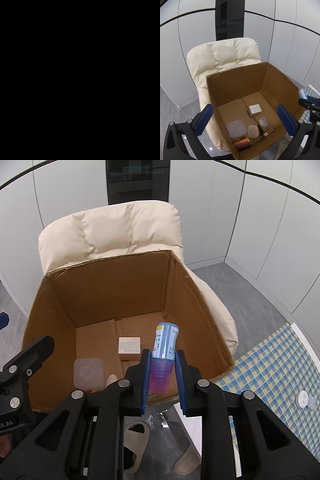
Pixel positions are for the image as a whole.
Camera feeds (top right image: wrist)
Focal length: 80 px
Q1. The small white carton at x=255, y=110 and the red-gold can at x=242, y=142: which of them is farther from the lens?
A1. The small white carton.

Q2. How far away does point x=283, y=46 sit from the point where this was shot?
A2. Approximately 44.8 inches.

Q3. So which is further, the open cardboard box at x=240, y=78 or the cream padded chair at x=223, y=55?
A3. The cream padded chair.

Q4. How far back from the lens is the small vial at x=268, y=131?
A4. Approximately 10.5 inches.

Q5. is point x=291, y=75 further away than 90 inches from cam
A5. No.

